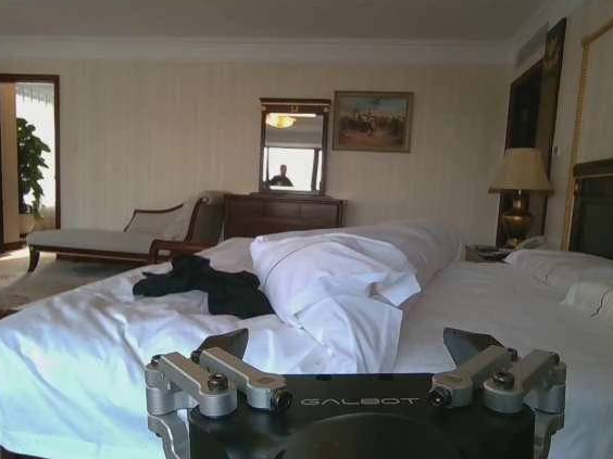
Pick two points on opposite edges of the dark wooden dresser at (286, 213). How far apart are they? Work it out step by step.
True size ≈ 112.9 cm
Edge pixels: (225, 216), (343, 211)
Apparent size = √((343 − 225)² + (216 − 211)²) = 118 px
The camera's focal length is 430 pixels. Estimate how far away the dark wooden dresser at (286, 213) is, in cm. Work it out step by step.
Distance from the camera = focal length × true size / apparent size = 430 × 112.9 / 118 = 411.4 cm
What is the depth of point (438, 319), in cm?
128.7
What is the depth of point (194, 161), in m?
4.580
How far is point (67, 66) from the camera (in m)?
4.614
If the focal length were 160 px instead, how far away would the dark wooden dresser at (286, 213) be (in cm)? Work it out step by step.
Distance from the camera = focal length × true size / apparent size = 160 × 112.9 / 118 = 153.1 cm
